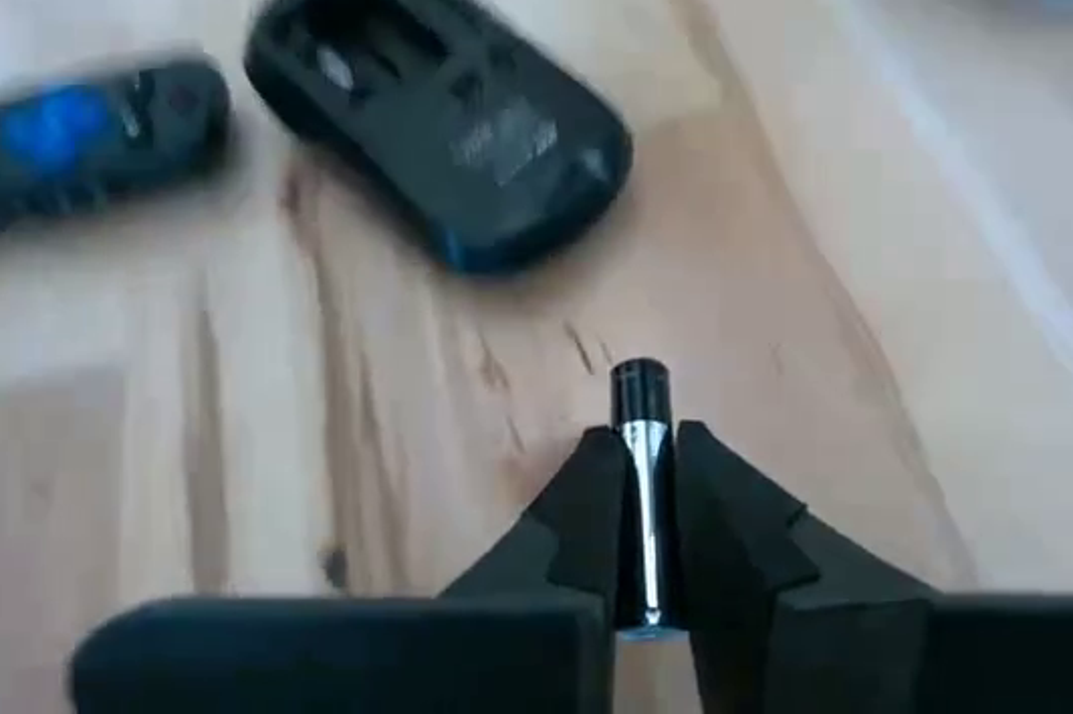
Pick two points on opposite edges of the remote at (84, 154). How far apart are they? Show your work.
Physical span ≈ 3.6 cm
Edges: (69, 83), (96, 207)
Apparent span = sqrt((96 - 69)^2 + (207 - 83)^2) = 127 px
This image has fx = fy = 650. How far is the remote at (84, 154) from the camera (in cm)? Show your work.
Distance = focal length * physical span / apparent span = 650 * 3.6 / 127 = 18.4 cm
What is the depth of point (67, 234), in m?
0.184
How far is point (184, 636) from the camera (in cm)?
3.3
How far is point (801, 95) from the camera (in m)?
0.185
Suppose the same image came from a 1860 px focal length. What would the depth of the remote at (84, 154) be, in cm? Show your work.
Distance = focal length * physical span / apparent span = 1860 * 3.6 / 127 = 52.7 cm
